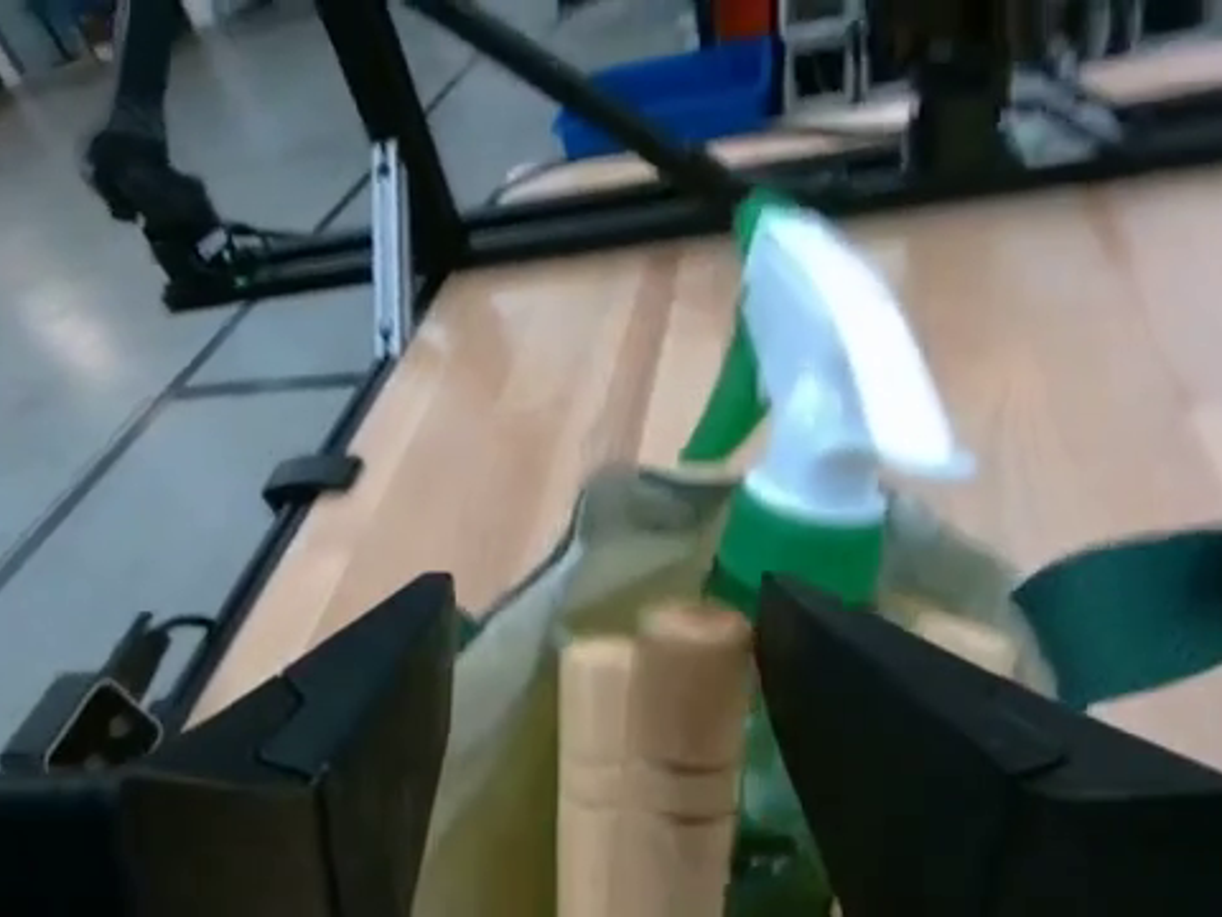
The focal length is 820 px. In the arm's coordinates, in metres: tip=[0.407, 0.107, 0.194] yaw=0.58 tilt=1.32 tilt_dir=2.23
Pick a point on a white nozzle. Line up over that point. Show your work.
White nozzle: at (882, 416)
Going straight down, the gripper lands at: (649, 738)
Gap right in the picture ≈ 0.048 m
Gap up in the picture ≈ 0.033 m
Picture right, in the arm's axes = (cos(yaw), sin(yaw)) = (cos(0.58), sin(0.58)) = (0.836, 0.548)
Picture up, in the arm's axes = (-sin(yaw), cos(yaw)) = (-0.548, 0.836)
Move = gap right × picture right + gap up × picture up = 0.048 × (0.836, 0.548) + 0.033 × (-0.548, 0.836) = (0.022, 0.054) m
Target = tip + move = (0.407, 0.107) + (0.022, 0.054) = (0.429, 0.161) m
Length of the move = √(0.022² + 0.054²) = 0.058 m
Lined up to begin with (within 0.02 m)? 0.058 ≥ 0.02, so no
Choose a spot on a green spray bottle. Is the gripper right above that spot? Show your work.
Green spray bottle: at (826, 370)
Going straight down, the gripper lands at: (649, 738)
Gap right in the picture ≈ 0.044 m
Gap up in the picture ≈ 0.050 m
Picture right, in the arm's axes = (cos(yaw), sin(yaw)) = (cos(0.58), sin(0.58)) = (0.836, 0.548)
Picture up, in the arm's axes = (-sin(yaw), cos(yaw)) = (-0.548, 0.836)
Move = gap right × picture right + gap up × picture up = 0.044 × (0.836, 0.548) + 0.050 × (-0.548, 0.836) = (0.009, 0.066) m
Target = tip + move = (0.407, 0.107) + (0.009, 0.066) = (0.416, 0.173) m
Length of the move = √(0.009² + 0.066²) = 0.067 m
Lined up (within 0.02 m)? 0.067 ≥ 0.02, so no
